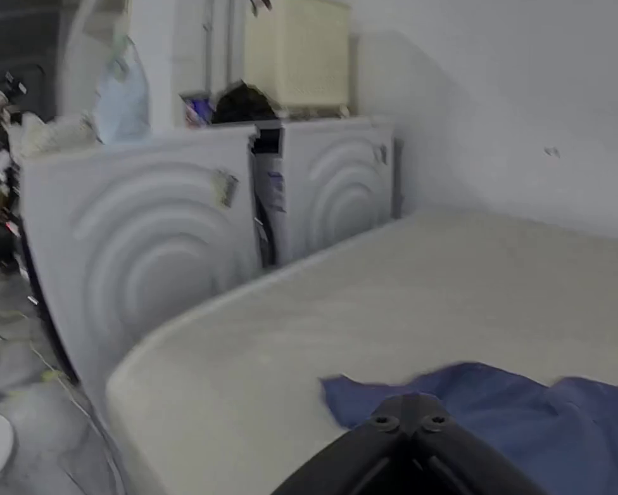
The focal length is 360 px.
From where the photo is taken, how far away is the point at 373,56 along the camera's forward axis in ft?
4.74

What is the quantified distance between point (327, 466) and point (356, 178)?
118.9cm

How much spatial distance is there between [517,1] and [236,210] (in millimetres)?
1167

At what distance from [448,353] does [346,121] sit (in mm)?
853

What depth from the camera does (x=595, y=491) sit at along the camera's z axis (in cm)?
22.9

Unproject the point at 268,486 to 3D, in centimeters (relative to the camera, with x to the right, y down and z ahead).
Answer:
(-6.0, 26.3, 35.2)

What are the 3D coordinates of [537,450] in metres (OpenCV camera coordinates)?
(0.224, 0.219, 0.285)

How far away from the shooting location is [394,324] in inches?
23.25

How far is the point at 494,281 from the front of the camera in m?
0.69

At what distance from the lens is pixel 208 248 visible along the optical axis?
890 millimetres

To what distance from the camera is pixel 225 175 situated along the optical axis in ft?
2.89

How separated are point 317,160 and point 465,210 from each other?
0.63 m

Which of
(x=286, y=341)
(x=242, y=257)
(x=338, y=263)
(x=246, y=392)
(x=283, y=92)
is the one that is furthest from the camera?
(x=283, y=92)

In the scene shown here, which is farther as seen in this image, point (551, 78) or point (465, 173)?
point (465, 173)

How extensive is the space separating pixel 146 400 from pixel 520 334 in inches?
23.73

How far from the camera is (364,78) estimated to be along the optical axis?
1515 mm

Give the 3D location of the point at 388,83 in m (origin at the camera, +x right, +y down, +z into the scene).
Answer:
(0.315, -0.707, 1.428)

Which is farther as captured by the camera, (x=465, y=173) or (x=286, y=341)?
(x=465, y=173)

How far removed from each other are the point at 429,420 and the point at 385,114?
155.6 centimetres

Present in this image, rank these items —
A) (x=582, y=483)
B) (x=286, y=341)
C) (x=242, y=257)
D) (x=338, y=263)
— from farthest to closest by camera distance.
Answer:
(x=242, y=257)
(x=338, y=263)
(x=286, y=341)
(x=582, y=483)

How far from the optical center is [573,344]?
1.472 feet

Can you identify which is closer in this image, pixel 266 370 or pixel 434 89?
pixel 266 370

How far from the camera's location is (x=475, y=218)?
109.7cm
